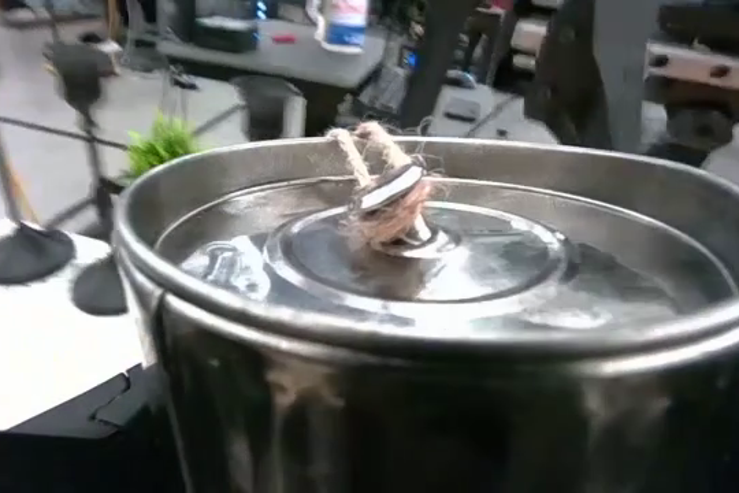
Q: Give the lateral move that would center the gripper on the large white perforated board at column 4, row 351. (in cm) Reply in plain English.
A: Maybe 22.0 cm left.
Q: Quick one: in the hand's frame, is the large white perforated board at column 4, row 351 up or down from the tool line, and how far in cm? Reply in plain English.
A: Around 9.6 cm down, I think.
